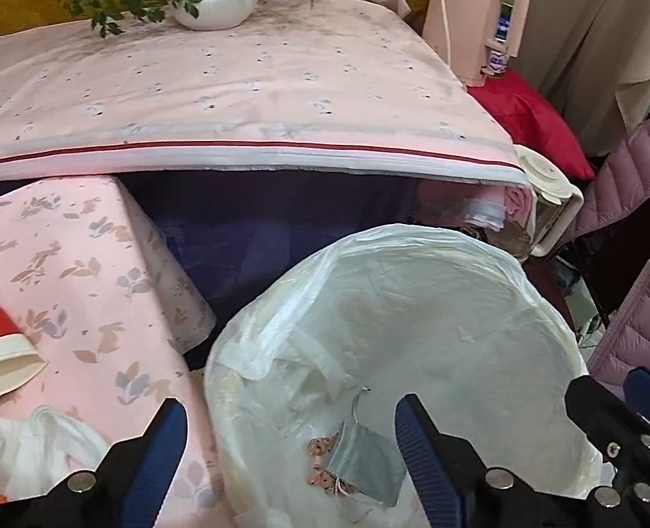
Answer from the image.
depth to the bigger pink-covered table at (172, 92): 0.401 m
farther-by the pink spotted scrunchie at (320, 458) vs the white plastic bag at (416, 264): 0.090 m
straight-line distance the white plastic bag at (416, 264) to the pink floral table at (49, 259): 0.291 m
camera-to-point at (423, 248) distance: 0.290 m
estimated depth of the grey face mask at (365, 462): 0.398 m
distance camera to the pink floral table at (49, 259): 0.262 m
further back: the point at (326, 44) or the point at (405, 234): The point at (326, 44)
